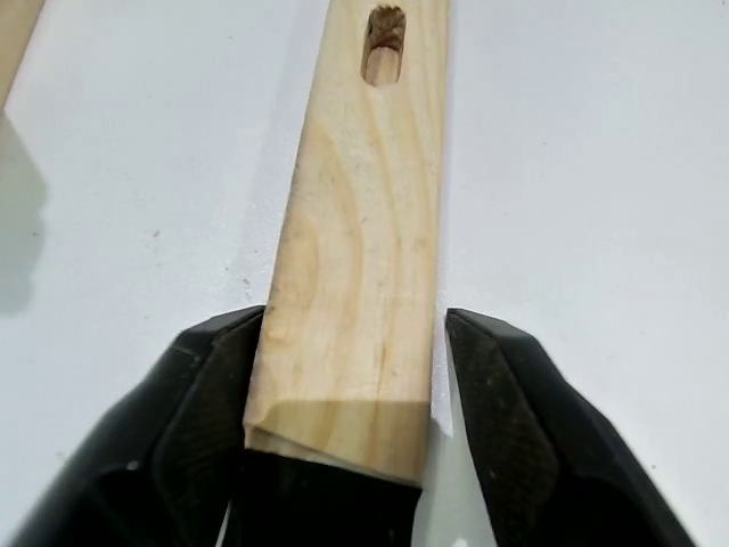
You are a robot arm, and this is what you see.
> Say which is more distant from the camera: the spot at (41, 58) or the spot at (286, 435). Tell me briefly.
The spot at (41, 58), it's more distant.
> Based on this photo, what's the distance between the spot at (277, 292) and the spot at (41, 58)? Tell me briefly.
About 157 millimetres, straight-line.
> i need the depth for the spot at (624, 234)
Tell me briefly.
Around 112 millimetres.
